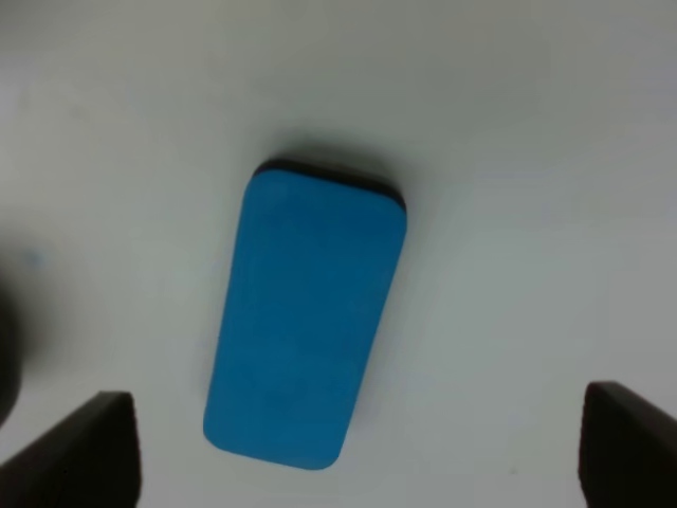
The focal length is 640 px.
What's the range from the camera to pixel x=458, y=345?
roughly 24.6 cm
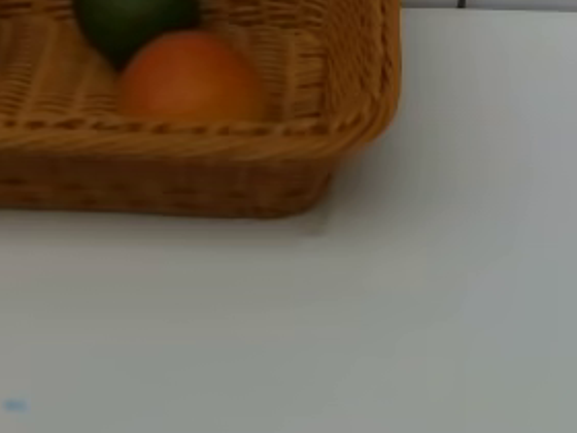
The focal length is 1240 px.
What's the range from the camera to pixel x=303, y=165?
roughly 50.5 cm
